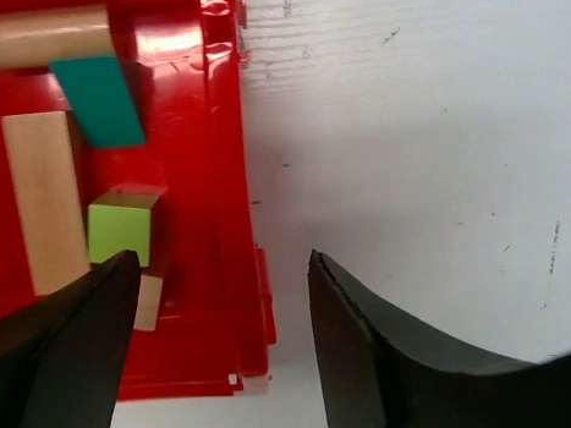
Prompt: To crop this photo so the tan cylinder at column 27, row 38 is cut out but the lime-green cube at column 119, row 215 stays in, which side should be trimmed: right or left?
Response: left

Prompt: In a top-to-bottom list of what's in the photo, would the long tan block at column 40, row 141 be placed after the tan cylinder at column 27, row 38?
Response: yes

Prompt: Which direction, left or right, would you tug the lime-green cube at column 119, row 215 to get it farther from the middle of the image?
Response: left

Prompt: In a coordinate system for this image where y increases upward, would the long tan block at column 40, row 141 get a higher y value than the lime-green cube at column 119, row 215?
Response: yes

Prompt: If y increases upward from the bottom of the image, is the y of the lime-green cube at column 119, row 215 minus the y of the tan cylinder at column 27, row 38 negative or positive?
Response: negative

